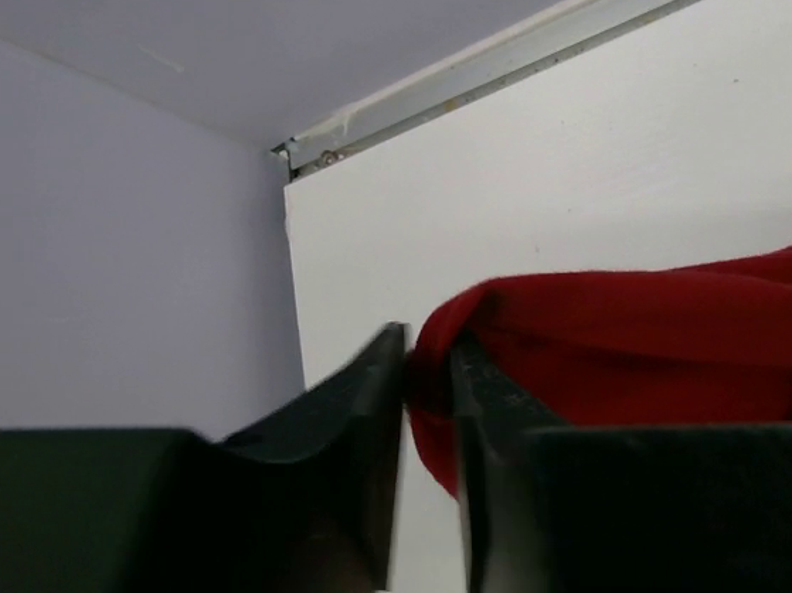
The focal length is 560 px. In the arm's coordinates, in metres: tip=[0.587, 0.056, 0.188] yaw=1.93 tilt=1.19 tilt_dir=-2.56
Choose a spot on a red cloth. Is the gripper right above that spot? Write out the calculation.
Red cloth: at (781, 336)
Spot straight below the gripper: (589, 366)
Offset right in the picture ≈ 0.086 m
Offset up in the picture ≈ 0.003 m
Picture right, in the arm's axes = (cos(yaw), sin(yaw)) = (cos(1.93), sin(1.93)) = (-0.352, 0.936)
Picture up, in the arm's axes = (-sin(yaw), cos(yaw)) = (-0.936, -0.352)
Move = offset right × picture right + offset up × picture up = 0.086 × (-0.352, 0.936) + 0.003 × (-0.936, -0.352) = (-0.033, 0.079) m
Goal = tip + move = (0.587, 0.056) + (-0.033, 0.079) = (0.554, 0.135) m
Distance to move = √((-0.033)² + 0.079²) = 0.086 m
Lined up (within 0.02 m)? 0.086 ≥ 0.02, so no
